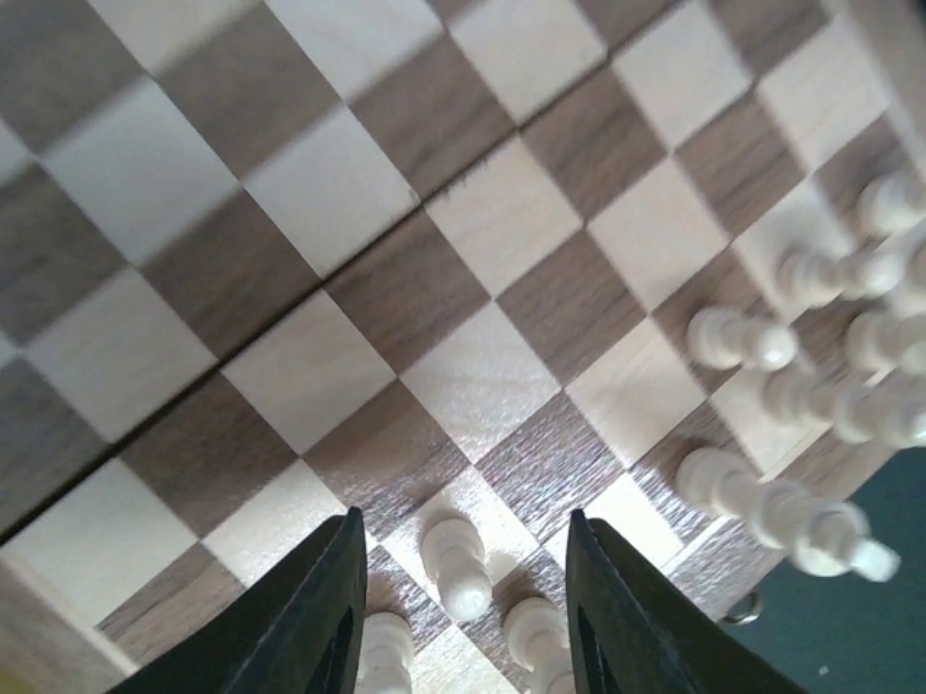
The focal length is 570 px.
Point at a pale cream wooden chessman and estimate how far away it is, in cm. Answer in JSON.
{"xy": [825, 534], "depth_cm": 11.0}
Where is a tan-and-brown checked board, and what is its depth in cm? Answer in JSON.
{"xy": [583, 172], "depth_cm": 14.4}
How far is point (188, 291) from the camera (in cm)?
13.0
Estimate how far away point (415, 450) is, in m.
0.142
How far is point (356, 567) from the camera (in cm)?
8.9
